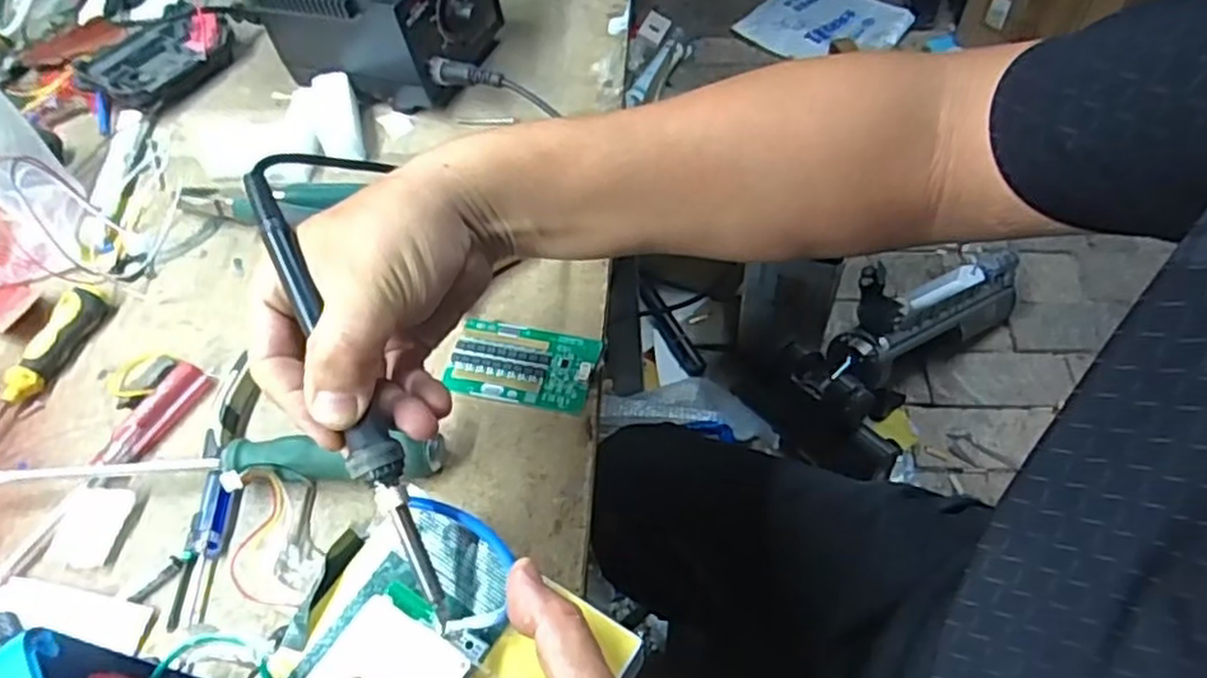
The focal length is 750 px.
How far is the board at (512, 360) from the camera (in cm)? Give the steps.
Endpoints: (451, 353), (593, 378)
Real span ≈ 8.8 cm
Apparent span = √((593 − 451)² + (378 − 353)²) = 144 px
Depth = focal length × real span ÷ apparent span = 750 × 8.8 ÷ 144 = 45.8 cm
